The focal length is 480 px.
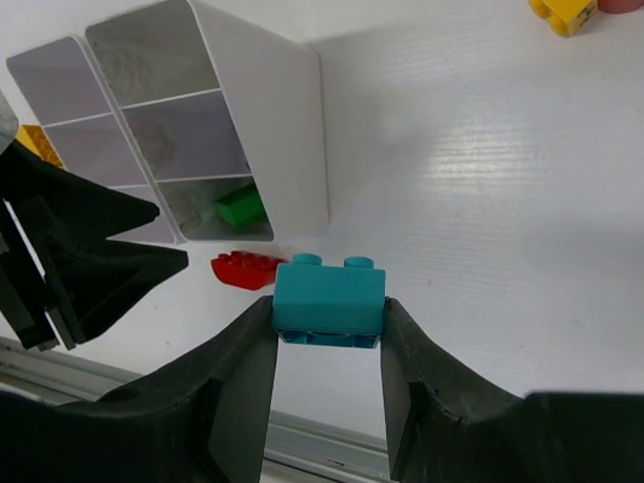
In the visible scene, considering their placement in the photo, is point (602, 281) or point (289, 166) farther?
point (289, 166)

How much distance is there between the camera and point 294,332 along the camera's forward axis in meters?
0.15

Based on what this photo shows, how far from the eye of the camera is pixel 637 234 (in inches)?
10.65

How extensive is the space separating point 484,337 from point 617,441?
0.32 meters

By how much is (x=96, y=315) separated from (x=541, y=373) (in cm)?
28.2

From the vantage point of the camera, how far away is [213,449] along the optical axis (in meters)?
0.08

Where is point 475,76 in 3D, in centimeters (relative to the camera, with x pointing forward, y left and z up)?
(30.8, -10.1, 10.8)

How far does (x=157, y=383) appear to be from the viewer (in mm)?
81

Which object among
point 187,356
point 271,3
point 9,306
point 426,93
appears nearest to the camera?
point 187,356

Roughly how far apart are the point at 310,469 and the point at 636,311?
12.06 inches

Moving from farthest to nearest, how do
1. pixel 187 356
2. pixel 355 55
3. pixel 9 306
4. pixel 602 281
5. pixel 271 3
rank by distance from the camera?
1. pixel 271 3
2. pixel 355 55
3. pixel 602 281
4. pixel 9 306
5. pixel 187 356

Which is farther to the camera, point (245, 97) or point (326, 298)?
point (245, 97)

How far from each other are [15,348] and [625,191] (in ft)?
2.62

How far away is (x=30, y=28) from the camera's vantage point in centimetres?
56.2

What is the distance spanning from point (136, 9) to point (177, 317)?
0.31m

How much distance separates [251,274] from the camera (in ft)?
1.30

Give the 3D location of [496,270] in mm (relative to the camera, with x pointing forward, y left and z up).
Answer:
(318, -119, -20)

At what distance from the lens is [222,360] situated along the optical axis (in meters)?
0.09

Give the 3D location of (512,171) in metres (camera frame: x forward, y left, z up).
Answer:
(0.304, -0.124, 0.046)

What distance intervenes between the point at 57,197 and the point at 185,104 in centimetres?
10.4

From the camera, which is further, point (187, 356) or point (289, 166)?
point (289, 166)

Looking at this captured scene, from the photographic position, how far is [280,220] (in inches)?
12.86

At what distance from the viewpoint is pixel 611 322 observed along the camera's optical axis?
0.28 m
